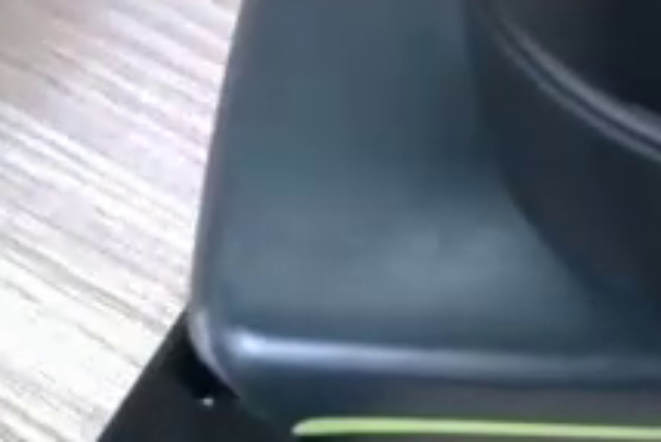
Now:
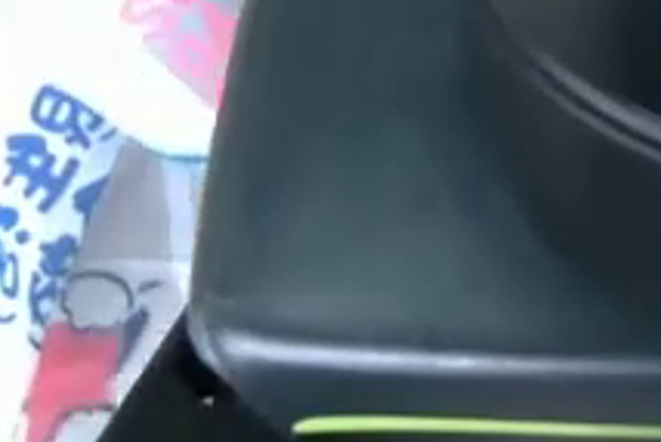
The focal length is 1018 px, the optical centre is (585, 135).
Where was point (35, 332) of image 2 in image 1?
out of view
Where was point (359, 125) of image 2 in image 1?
moved
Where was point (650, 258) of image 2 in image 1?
on the gripper
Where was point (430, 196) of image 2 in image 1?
moved
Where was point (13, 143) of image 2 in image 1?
out of view
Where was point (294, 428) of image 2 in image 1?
on the gripper
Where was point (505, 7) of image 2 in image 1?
on the gripper
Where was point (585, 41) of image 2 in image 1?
on the gripper
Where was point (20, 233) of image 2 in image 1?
out of view
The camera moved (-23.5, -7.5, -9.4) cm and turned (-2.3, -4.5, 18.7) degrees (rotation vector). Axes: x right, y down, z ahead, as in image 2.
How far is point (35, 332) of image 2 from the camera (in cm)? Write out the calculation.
Same point in image 1: out of view, so can't triangulate
Depth ≈ 33.2 cm
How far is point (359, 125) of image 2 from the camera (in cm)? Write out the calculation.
Same point in image 1: it moved, so can't triangulate
Depth ≈ 7.4 cm
